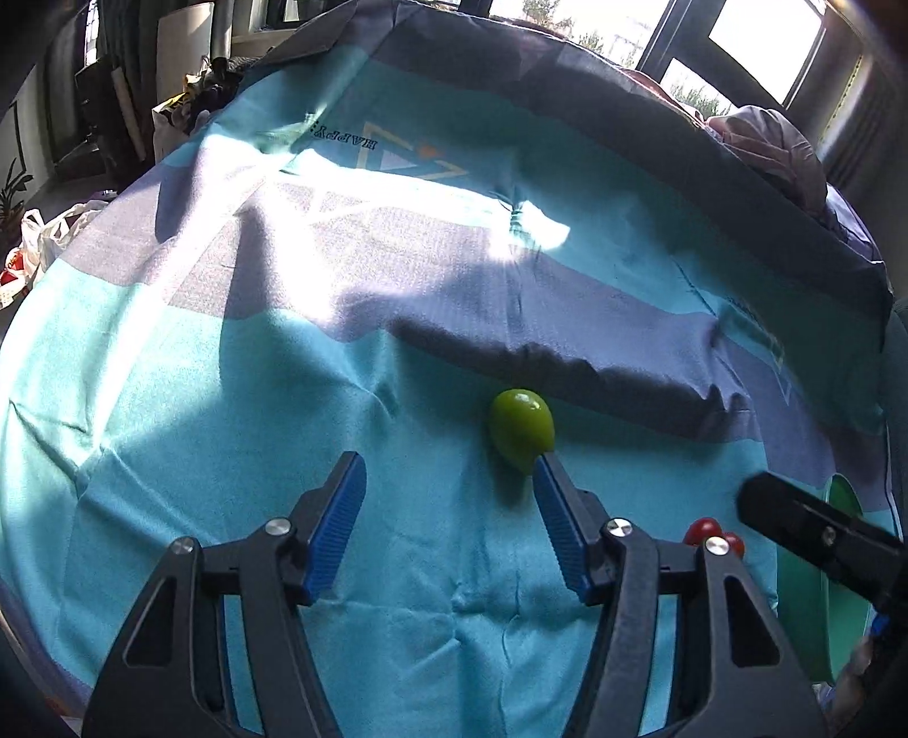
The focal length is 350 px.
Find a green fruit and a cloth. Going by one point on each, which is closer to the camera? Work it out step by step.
Green fruit: pixel (521, 424), depth ≈ 16.1 cm
Cloth: pixel (398, 234), depth ≈ 25.1 cm
Compare the depths: 16.1 < 25.1
Closer to the camera: green fruit
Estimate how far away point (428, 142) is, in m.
0.34
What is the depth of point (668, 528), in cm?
17.5
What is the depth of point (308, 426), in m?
0.14
